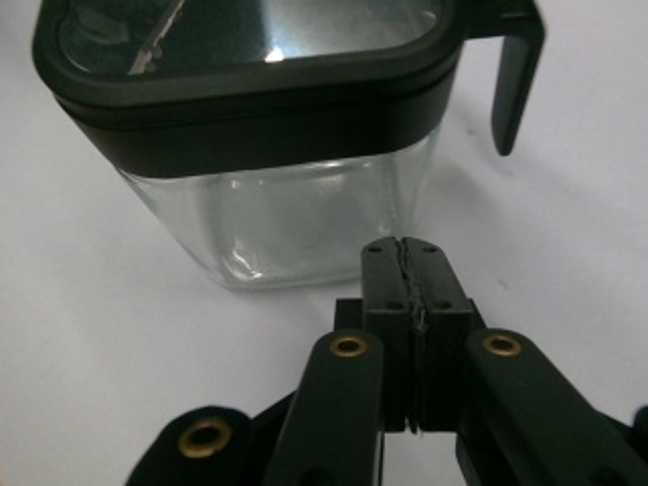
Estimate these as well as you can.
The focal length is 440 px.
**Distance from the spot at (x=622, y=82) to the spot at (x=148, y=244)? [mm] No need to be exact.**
200

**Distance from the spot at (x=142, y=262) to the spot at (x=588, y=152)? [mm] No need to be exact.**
169

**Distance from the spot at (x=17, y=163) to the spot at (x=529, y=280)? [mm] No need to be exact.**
195

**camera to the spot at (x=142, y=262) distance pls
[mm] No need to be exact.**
156

